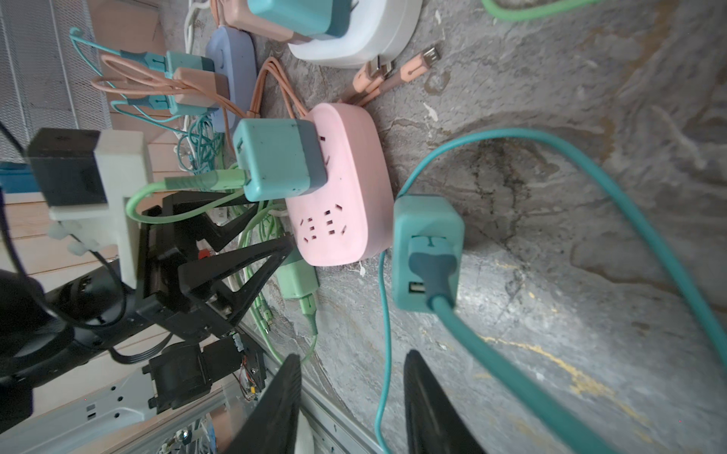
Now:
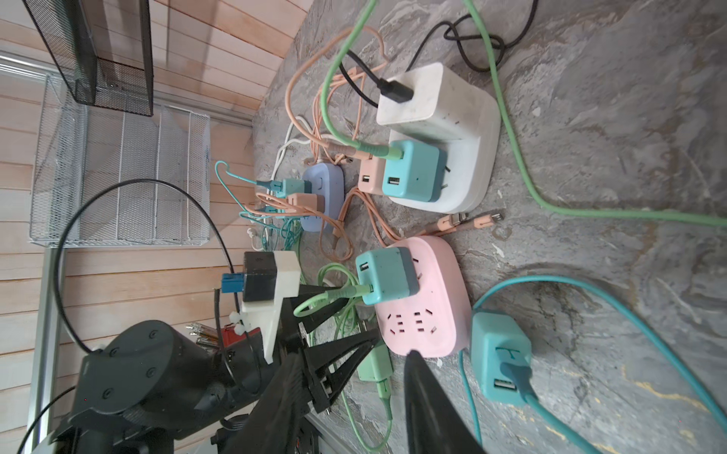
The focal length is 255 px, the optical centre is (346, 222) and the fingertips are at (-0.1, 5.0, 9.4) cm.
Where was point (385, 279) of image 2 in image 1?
[268, 161]
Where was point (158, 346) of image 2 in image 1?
out of view
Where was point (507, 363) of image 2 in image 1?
[419, 253]
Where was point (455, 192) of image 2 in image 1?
[368, 15]
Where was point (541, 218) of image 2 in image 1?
[492, 42]
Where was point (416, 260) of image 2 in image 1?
[323, 138]
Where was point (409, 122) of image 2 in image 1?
out of view
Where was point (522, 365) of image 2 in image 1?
[442, 253]
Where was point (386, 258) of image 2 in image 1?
[271, 132]
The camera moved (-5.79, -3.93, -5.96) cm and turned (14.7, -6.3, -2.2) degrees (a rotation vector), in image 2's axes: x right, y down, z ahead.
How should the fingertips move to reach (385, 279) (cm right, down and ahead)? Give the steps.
Match in image 1: (268, 161)
Lens distortion: small
With the camera's turn undone = (268, 161) rotated by (-14.7, 6.3, 2.2) degrees = (301, 226)
Shift in x = 301 − 385 = -84 px
Pixels from centre = 301 − 346 = -45 px
Depth = (focal length × move right − pixels from centre × move ahead) / shift = (255 × (-5.79) − (-45) × (-5.96)) / (-84) = (-1476.45 − 268.2) / (-84) = -1744.65 / (-84) = 20.8 cm
Right of the camera ≈ 3.2 cm
Down from the camera ≈ 4.4 cm
From the fingertips = (right, down, depth) − fingertips = (3.2, 4.4, 20.8) − (-0.1, 5.0, 9.4) = (3.3, -0.6, 11.4) cm
Would closing now pinch that exact spot? no
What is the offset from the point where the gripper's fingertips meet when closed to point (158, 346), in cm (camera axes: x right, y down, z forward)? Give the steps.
Match in image 1: out of view, so can't triangulate
Depth by eye ≈ 18.4 cm
Right of the camera ≈ -13.6 cm
Down from the camera ≈ 8.4 cm
From the fingertips = (right, down, depth) − fingertips = (-13.6, 8.4, 18.4) − (-0.1, 5.0, 9.4) = (-13.5, 3.4, 9.0) cm
Would closing now pinch that exact spot? no
